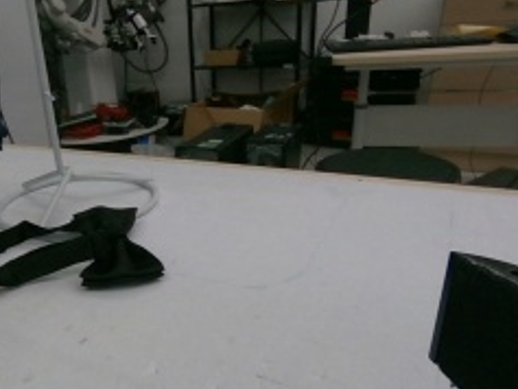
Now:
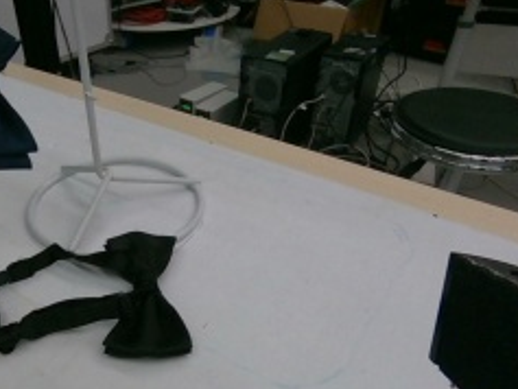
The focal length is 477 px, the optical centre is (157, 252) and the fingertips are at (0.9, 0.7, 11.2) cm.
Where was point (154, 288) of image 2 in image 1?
[122, 234]
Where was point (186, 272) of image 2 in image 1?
[150, 233]
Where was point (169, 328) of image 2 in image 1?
[140, 261]
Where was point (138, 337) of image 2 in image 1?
[113, 267]
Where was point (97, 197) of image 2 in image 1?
[57, 195]
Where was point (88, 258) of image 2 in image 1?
[57, 229]
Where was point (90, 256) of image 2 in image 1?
[59, 227]
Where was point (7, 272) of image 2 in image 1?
out of view
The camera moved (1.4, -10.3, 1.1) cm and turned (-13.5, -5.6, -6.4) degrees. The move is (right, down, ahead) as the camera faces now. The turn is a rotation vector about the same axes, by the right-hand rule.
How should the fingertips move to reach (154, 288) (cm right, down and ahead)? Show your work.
In image 1: (122, 234)
Lens distortion: small
Without the rotation = (122, 234) rotated by (13.5, 5.6, 6.4) degrees = (177, 117)
Disparity in y = 117 − 288 = -171 px
Pixels from centre = 117 − 252 = -135 px
Depth = (focal length × move down − pixels from centre × move ahead) / disparity = (477 × (-10.3) − (-135) × 1.1) / (-171) = (-4913.1 − (-148.5)) / (-171) = -4764.6 / (-171) = 27.9 cm
Right of the camera = (x − centre x) × depth / focal length = (154 − 157) × 27.9 / 477 = -0.2 cm
Down from the camera = (y − centre y) × depth / focal length = (288 − 252) × 27.9 / 477 = 2.1 cm
From the fingertips = (right, down, depth) − fingertips = (-0.2, 2.1, 27.9) − (0.9, 0.7, 11.2) = (-1.1, 1.4, 16.7) cm
If I closed now, would that point be between the fingertips? no
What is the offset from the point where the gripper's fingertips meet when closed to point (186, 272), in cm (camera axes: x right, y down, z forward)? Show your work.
In image 1: (150, 233)
Lens distortion: small
Without the rotation = (150, 233) rotated by (13.5, 5.6, 6.4) degrees = (206, 119)
Disparity in y = 119 − 272 = -153 px
Pixels from centre = 119 − 252 = -133 px
Depth = (focal length × move down − pixels from centre × move ahead) / disparity = (477 × (-10.3) − (-133) × 1.1) / (-153) = (-4913.1 − (-146.3)) / (-153) = -4766.8 / (-153) = 31.2 cm
Right of the camera = (x − centre x) × depth / focal length = (186 − 157) × 31.2 / 477 = 1.9 cm
Down from the camera = (y − centre y) × depth / focal length = (272 − 252) × 31.2 / 477 = 1.3 cm
From the fingertips = (right, down, depth) − fingertips = (1.9, 1.3, 31.2) − (0.9, 0.7, 11.2) = (1.0, 0.6, 20.0) cm
If I closed now, would that point be between the fingertips? no
